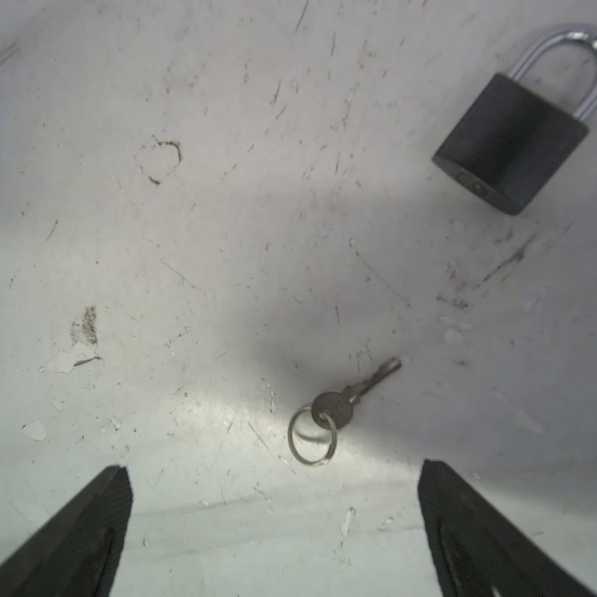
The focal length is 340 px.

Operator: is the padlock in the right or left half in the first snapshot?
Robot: right
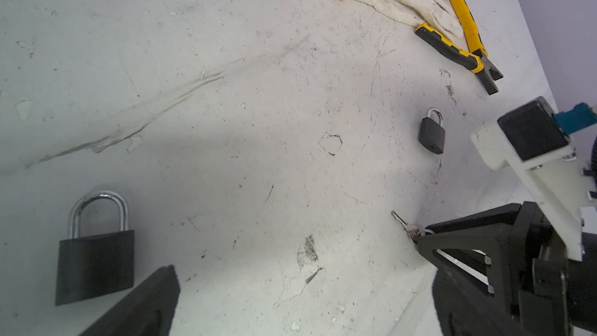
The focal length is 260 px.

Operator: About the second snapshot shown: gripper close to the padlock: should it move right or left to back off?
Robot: right
